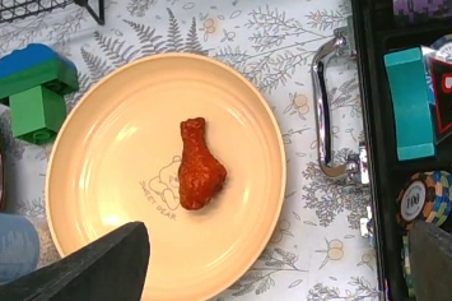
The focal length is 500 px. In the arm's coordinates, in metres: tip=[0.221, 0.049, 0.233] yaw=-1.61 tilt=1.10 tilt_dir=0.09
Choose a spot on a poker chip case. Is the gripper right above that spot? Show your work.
Poker chip case: at (373, 33)
Going straight down, the gripper lands at: (355, 259)
Gap right in the image ≈ 0.022 m
Gap up in the image ≈ 0.155 m
Image right, in the arm's axes = (cos(yaw), sin(yaw)) = (cos(-1.61), sin(-1.61)) = (-0.039, -0.999)
Image up, in the arm's axes = (-sin(yaw), cos(yaw)) = (0.999, -0.039)
Move = gap right * image right + gap up * image up = 0.022 * (-0.039, -0.999) + 0.155 * (0.999, -0.039) = (0.154, -0.028) m
Target = tip + move = (0.221, 0.049) + (0.154, -0.028) = (0.375, 0.021) m
Length of the move = sqrt(0.154^2 + (-0.028)^2) = 0.157 m
Lined up (within 0.02 m)? 0.157 >= 0.02, so no
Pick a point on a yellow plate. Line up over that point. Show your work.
Yellow plate: at (119, 146)
Going straight down, the gripper lands at: (355, 259)
Gap right in the image ≈ -0.192 m
Gap up in the image ≈ 0.094 m
Image right, in the arm's axes = (cos(yaw), sin(yaw)) = (cos(-1.61), sin(-1.61)) = (-0.039, -0.999)
Image up, in the arm's axes = (-sin(yaw), cos(yaw)) = (0.999, -0.039)
Move = gap right * image right + gap up * image up = -0.192 * (-0.039, -0.999) + 0.094 * (0.999, -0.039) = (0.101, 0.188) m
Target = tip + move = (0.221, 0.049) + (0.101, 0.188) = (0.322, 0.237) m
Length of the move = sqrt(0.101^2 + 0.188^2) = 0.213 m
Lined up before moving (within 0.02 m)? 0.213 >= 0.02, so no
